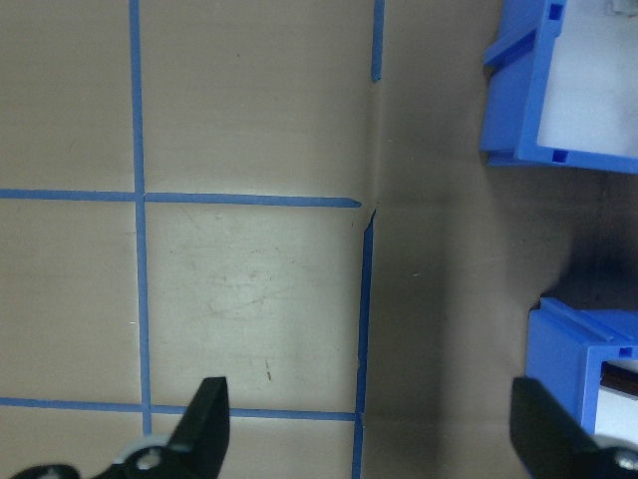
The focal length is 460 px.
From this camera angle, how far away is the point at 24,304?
19.80 inches

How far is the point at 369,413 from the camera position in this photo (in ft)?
1.674

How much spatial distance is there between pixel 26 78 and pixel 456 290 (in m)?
0.492

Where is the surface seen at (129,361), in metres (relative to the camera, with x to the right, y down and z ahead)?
(-0.214, 0.134, 0.509)

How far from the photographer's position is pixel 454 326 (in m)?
0.492

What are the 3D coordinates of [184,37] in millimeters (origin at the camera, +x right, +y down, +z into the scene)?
(-137, -200, 455)

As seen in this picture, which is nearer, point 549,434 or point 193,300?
point 549,434

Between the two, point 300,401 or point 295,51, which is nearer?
point 295,51

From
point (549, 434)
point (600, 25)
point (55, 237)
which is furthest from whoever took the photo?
point (55, 237)

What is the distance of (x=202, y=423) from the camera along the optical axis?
0.382 feet

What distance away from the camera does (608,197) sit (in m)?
0.466

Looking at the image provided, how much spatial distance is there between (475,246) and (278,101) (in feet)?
0.819

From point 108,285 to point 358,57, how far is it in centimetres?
35.3

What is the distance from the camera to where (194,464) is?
110mm

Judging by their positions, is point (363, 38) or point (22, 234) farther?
point (22, 234)

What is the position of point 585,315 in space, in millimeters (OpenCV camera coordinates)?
(252, 73, 443)

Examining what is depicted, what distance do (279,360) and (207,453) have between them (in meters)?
0.391

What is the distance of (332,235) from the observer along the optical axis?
0.481 meters

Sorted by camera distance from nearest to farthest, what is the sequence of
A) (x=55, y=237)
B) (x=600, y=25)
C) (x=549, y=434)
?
(x=549, y=434), (x=600, y=25), (x=55, y=237)

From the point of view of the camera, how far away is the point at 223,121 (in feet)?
1.531

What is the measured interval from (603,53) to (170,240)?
46.2 centimetres

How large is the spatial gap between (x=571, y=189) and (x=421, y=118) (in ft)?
0.554

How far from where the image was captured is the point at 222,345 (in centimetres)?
50.3
